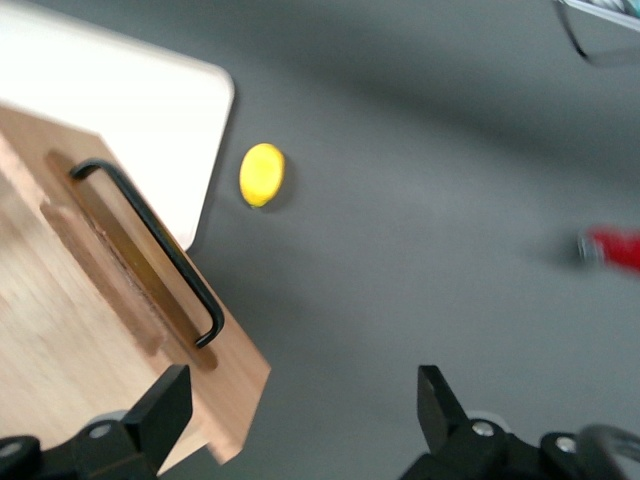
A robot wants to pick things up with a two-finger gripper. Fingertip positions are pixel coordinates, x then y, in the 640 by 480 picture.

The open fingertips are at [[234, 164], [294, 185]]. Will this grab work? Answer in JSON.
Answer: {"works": true}

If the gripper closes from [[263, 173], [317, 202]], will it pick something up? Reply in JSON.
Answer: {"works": false, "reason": "finger_hits_object"}

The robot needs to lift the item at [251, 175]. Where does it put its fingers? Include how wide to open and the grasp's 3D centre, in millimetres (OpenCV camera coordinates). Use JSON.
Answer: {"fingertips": [[238, 169], [290, 184]], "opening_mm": 75, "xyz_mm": [-84, -88, 535]}

